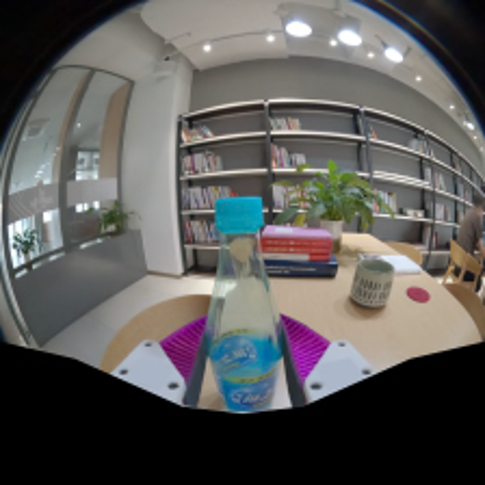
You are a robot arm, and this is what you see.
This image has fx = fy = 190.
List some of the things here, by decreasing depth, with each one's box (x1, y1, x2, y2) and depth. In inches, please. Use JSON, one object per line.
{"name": "green potted plant", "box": [100, 201, 136, 236], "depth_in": 78.7}
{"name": "green potted plant", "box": [273, 160, 394, 253], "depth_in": 23.0}
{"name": "dark blue book", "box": [264, 255, 338, 277], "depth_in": 20.6}
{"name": "wooden chair", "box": [100, 294, 210, 372], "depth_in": 15.7}
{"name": "grey ceramic cup", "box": [351, 260, 394, 307], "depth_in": 11.8}

